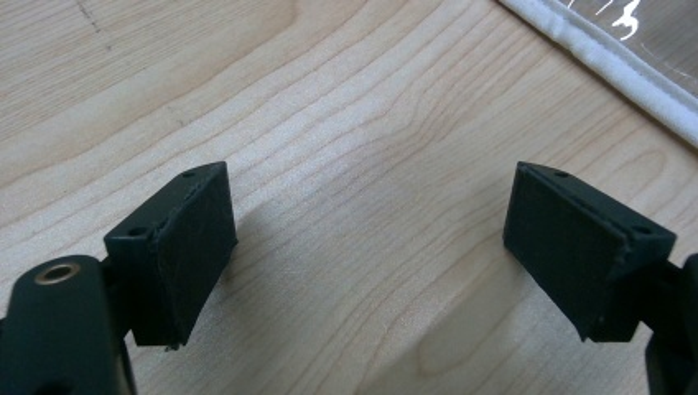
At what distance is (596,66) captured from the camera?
0.405 feet

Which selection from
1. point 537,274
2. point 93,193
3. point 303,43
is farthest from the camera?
point 303,43

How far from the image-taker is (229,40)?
0.131m

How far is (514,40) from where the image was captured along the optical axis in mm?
134

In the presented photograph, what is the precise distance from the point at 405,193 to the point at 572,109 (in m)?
0.067

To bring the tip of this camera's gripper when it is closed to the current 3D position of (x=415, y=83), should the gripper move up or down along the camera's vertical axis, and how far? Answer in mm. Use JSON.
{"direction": "up", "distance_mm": 35}

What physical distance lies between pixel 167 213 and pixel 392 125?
0.075 metres

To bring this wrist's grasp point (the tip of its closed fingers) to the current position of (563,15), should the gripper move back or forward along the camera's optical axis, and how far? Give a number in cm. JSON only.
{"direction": "forward", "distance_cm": 2.0}

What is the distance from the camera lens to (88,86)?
0.396 feet

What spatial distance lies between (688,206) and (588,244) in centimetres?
7.5

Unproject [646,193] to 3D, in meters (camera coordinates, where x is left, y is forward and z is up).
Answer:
(-0.091, 0.108, 0.001)

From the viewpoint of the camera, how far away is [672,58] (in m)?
0.130

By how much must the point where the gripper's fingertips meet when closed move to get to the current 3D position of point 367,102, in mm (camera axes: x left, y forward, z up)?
(-2, 13, 27)

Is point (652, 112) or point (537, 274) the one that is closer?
point (537, 274)

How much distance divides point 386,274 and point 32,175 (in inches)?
4.31

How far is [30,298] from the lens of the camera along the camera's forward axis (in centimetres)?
5.4

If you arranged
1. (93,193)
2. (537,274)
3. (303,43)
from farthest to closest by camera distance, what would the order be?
(303,43)
(93,193)
(537,274)

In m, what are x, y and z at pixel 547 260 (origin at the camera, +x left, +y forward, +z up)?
(-0.041, 0.073, -0.013)

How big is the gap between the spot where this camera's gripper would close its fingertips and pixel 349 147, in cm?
1.4

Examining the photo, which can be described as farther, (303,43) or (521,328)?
(303,43)

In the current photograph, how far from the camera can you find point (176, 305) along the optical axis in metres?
0.065

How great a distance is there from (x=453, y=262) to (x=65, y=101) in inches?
5.31

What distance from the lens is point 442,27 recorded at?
13.6cm

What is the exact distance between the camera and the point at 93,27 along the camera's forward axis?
0.132m

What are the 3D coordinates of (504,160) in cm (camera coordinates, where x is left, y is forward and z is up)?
(-4.9, 11.3, 1.2)

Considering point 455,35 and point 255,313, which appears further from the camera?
point 455,35

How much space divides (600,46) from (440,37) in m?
0.054
